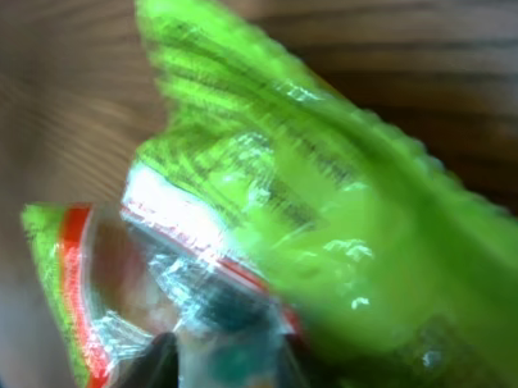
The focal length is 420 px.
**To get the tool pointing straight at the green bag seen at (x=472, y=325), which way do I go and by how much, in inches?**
1.7 right, then 0.9 up

